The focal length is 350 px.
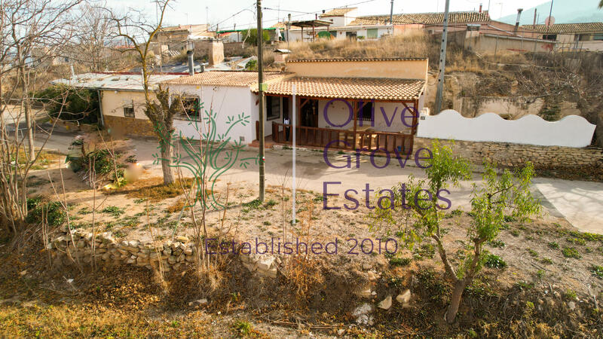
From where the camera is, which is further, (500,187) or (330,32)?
(330,32)

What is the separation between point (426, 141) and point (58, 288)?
37.7ft

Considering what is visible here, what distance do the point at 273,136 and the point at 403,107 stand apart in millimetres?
5952

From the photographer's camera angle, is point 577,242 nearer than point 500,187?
No

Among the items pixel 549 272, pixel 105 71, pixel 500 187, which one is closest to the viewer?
pixel 500 187

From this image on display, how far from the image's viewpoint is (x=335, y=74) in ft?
53.8

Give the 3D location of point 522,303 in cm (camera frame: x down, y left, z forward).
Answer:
(224, -370, 586)

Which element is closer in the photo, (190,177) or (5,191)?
(5,191)

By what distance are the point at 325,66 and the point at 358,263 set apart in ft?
38.6

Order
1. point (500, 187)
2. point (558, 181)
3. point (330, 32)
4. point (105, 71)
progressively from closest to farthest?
point (500, 187) < point (558, 181) < point (105, 71) < point (330, 32)

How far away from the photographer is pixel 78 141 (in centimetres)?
1217

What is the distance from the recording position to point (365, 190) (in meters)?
10.4

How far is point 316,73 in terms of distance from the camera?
16.8 m

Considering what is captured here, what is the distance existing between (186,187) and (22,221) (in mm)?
3927

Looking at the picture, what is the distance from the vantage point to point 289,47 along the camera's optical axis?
27781mm

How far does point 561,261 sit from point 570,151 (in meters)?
6.50

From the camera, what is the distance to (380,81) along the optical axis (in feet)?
49.1

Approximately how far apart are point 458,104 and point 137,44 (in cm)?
1530

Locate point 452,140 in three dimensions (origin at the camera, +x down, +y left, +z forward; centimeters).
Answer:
(-47, -244, 564)

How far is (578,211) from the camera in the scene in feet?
29.4

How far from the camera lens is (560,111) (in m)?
16.3

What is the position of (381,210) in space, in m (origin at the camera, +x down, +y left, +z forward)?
(0.69, -1.33, 5.87)

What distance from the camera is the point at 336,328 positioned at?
19.5 feet
